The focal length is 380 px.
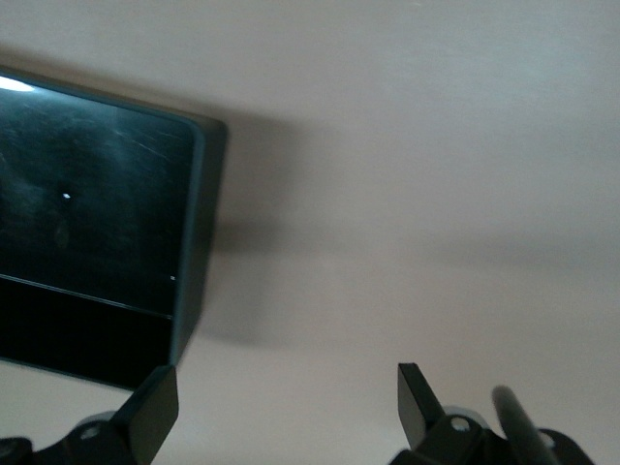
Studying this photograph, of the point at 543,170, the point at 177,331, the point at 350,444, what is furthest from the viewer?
the point at 350,444

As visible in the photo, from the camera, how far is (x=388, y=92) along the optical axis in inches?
12.25

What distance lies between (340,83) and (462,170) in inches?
5.13

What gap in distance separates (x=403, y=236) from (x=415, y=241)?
0.012 m

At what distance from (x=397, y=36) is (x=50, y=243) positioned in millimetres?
375

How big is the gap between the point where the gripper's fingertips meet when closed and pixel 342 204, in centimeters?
20.6

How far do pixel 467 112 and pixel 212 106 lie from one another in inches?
8.54

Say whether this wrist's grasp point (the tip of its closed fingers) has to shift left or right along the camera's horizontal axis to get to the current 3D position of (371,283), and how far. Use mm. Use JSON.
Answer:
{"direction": "right", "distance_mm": 69}

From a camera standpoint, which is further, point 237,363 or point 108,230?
point 237,363

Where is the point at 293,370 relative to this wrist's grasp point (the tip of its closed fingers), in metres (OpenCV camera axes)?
(-0.011, 0.090, 0.247)

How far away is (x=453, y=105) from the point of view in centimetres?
31.1

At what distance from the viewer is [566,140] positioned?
314mm

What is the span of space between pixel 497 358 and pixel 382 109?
28.0 centimetres

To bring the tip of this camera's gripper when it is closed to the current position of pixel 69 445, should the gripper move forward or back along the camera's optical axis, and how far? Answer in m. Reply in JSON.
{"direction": "back", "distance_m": 0.065}

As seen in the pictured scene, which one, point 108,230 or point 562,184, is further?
point 108,230

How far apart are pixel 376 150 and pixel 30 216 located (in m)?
0.337

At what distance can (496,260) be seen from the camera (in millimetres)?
353

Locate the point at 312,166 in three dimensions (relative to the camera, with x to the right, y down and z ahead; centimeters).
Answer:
(0.0, -6.1, 33.6)

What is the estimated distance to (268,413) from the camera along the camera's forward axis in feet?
1.419

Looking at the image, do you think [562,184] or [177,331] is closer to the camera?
[177,331]

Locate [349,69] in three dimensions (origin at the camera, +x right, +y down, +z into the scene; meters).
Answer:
(0.030, -0.136, 0.307)

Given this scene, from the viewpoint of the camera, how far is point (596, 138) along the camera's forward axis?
0.311 metres

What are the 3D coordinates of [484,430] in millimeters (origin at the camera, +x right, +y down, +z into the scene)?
(47, 54, 102)

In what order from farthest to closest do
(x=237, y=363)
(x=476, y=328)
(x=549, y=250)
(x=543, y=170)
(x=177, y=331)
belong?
(x=237, y=363) > (x=476, y=328) > (x=549, y=250) > (x=543, y=170) > (x=177, y=331)

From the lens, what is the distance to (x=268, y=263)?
1.214 ft

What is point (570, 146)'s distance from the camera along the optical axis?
31.5 centimetres

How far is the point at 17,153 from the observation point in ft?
1.118
